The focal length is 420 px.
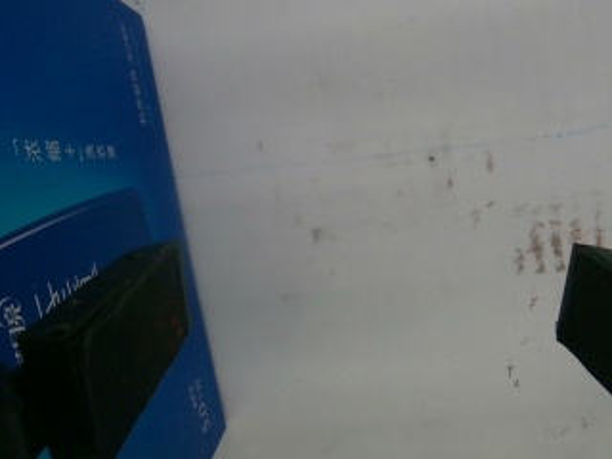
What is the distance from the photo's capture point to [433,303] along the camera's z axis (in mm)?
241

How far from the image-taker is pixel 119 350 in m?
0.071

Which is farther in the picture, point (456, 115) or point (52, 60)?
point (456, 115)

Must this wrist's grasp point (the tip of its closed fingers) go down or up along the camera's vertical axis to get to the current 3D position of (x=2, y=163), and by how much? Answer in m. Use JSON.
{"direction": "up", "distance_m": 0.025}

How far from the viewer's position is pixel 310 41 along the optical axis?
22.0 cm

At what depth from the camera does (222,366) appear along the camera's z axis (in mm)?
262

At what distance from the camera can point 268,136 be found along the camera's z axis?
9.13 inches

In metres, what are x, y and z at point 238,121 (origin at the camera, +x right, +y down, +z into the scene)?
(-0.037, -0.060, 0.232)

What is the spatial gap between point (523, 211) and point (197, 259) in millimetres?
190

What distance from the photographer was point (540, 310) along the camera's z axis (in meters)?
0.236

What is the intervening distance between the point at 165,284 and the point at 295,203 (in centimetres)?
15.3

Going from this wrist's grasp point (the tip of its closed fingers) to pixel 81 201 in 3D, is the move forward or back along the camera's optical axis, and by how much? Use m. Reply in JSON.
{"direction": "forward", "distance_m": 0.041}

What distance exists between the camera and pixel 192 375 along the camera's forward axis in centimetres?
23.0

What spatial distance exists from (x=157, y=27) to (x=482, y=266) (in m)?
0.224

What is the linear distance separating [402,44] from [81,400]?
214 mm

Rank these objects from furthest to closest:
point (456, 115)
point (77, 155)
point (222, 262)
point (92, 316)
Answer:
point (222, 262) → point (456, 115) → point (77, 155) → point (92, 316)

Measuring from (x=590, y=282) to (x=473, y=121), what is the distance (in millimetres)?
158

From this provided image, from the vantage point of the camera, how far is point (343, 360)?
254 mm

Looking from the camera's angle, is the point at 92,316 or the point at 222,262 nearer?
the point at 92,316

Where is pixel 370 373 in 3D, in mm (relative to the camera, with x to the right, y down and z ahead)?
(40, 89, 254)

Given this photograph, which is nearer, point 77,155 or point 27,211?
point 27,211

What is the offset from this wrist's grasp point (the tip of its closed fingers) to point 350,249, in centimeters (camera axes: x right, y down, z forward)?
(1.0, 0.5, 12.8)

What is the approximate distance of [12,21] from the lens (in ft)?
0.428

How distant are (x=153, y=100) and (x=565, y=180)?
0.229m

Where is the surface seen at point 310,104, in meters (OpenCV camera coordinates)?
(0.003, -0.068, 0.226)

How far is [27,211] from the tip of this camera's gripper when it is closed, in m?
0.102

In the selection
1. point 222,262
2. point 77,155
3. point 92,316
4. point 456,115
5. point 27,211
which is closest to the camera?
point 92,316
